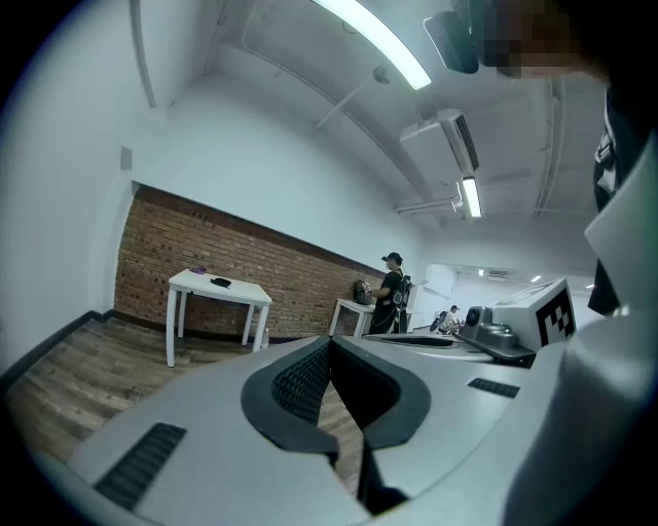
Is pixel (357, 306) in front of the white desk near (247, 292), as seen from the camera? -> No.
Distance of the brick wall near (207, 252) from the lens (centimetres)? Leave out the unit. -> 140.3
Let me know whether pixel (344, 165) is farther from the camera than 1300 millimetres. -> Yes.
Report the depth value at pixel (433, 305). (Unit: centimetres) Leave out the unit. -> 459.1
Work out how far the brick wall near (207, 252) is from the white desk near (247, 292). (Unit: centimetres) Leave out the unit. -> 68.9
